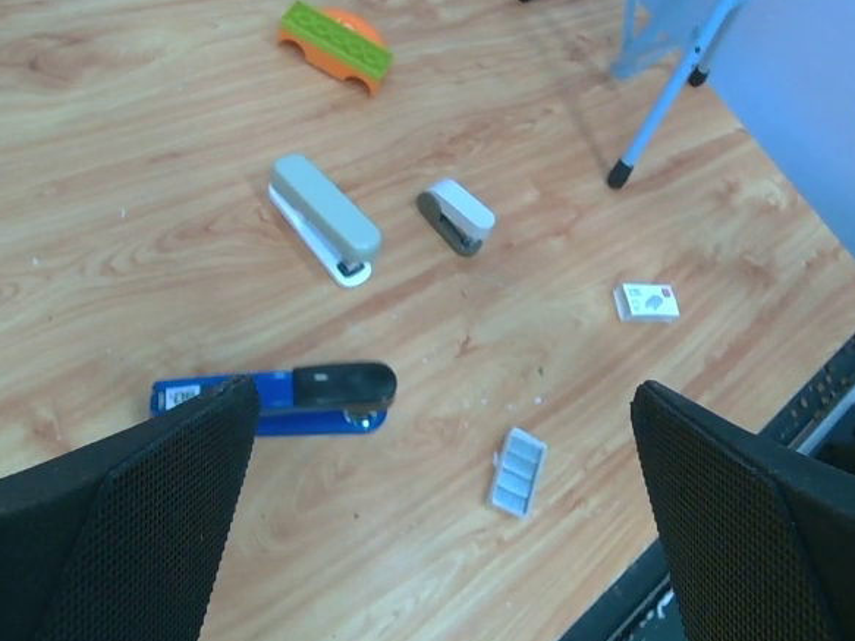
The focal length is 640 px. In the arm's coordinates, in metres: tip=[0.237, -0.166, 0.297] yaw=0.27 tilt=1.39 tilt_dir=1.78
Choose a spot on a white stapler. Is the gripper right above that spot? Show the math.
White stapler: pixel (458, 214)
Going straight down, the gripper lands at: (287, 548)
Error right in the picture ~ 0.096 m
Error up in the picture ~ 0.255 m
Picture right, in the arm's axes = (cos(yaw), sin(yaw)) = (cos(0.27), sin(0.27)) = (0.964, 0.267)
Picture up, in the arm's axes = (-sin(yaw), cos(yaw)) = (-0.267, 0.964)
Move = error right * picture right + error up * picture up = 0.096 * (0.964, 0.267) + 0.255 * (-0.267, 0.964) = (0.024, 0.271) m
New position = tip + move = (0.237, -0.166) + (0.024, 0.271) = (0.261, 0.105) m
Length of the move = sqrt(0.024**2 + 0.271**2) = 0.272 m
Lined up (within 0.02 m)? 0.272 >= 0.02, so no
